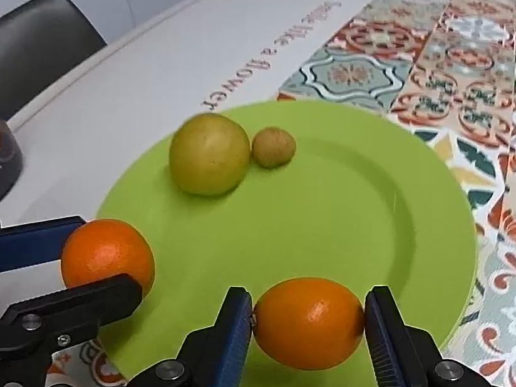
Dragging the mouse pointer from the smaller orange @ [106, 247] to the small brown fruit @ [272, 148] in this image, which way would it move, left or right?
Answer: right
Suppose a depth sensor read the smaller orange @ [106, 247] as exactly as far away as the green fruit @ [210, 148], and the reading for the green fruit @ [210, 148] was accurate. Was the reading for the smaller orange @ [106, 247] too high or too low?
Answer: too high
From the camera's view, which of right or left makes the statement 'the small brown fruit @ [272, 148] lies to the ___ of the smaller orange @ [106, 247]' true?
Answer: right
In OpenGL-style texture coordinates with v = 0 at the bottom of the image, which has the smaller v, the smaller orange @ [106, 247] or the small brown fruit @ [272, 148]?
Answer: the smaller orange
Which half of the photo would you search to find the part of the plate @ [366, 207], right or left?
Answer: right
Pulling the plate @ [366, 207] to centre it in the picture: is the trailing edge its left or right side?
Answer: right
